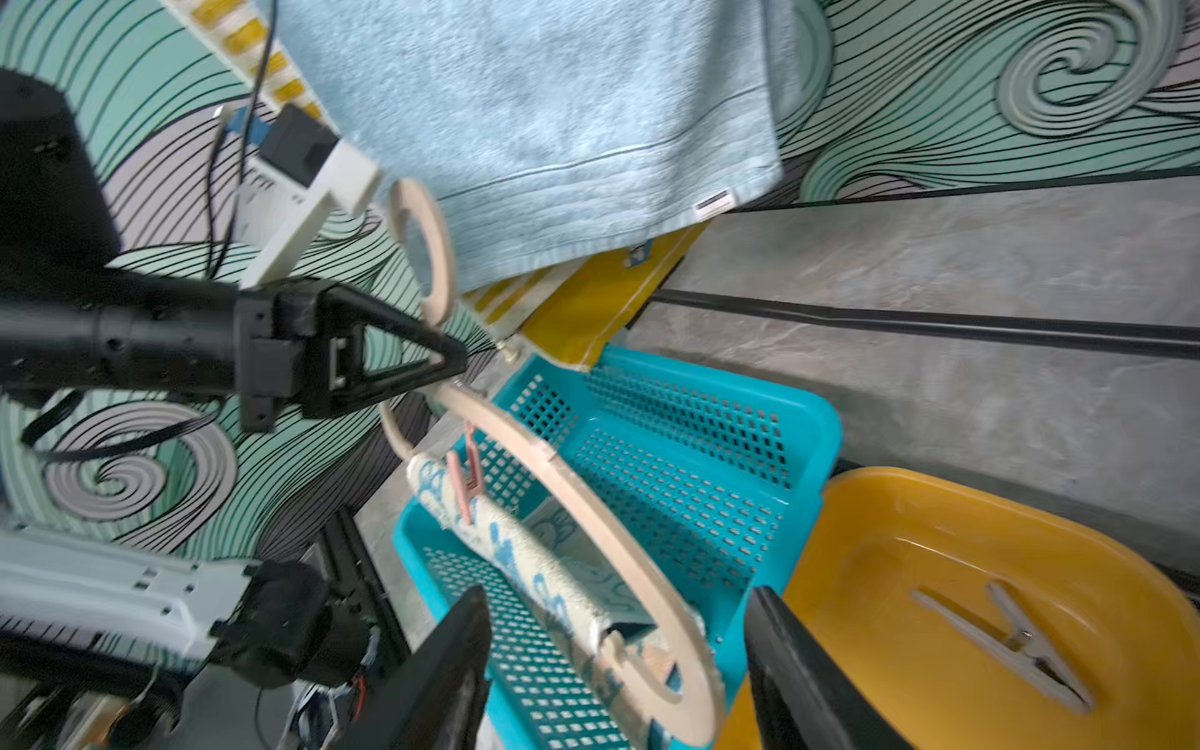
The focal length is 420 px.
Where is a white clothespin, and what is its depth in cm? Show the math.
Position in the image: (1027, 652)
Edge pixels: (996, 658), (1027, 616)
Apparent size = sqrt((1027 - 996)^2 + (658 - 616)^2) = 52 px
True size: about 3.0 cm
Distance = focal length * true size / apparent size = 420 * 3.0 / 52 = 24.2 cm
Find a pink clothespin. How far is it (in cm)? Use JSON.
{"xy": [472, 488], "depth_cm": 31.8}
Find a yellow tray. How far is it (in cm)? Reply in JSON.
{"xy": [910, 529], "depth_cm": 29.0}
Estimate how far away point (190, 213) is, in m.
0.53
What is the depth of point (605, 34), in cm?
26.4
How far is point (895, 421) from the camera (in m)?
0.35
